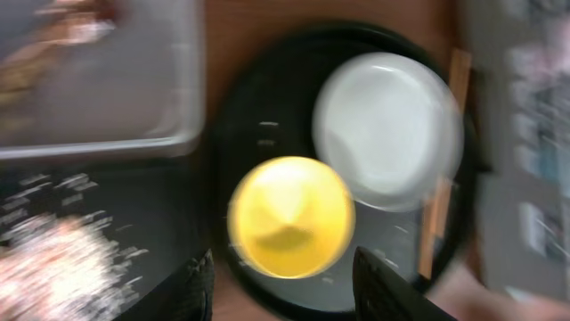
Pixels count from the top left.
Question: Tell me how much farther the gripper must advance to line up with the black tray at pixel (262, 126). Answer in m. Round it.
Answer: 0.24

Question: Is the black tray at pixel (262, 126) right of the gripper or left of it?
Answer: left

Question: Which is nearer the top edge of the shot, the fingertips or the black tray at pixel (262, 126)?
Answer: the black tray at pixel (262, 126)

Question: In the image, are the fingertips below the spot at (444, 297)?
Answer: no

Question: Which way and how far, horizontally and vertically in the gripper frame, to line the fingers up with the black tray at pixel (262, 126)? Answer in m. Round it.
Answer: 0.03 left and 0.04 down

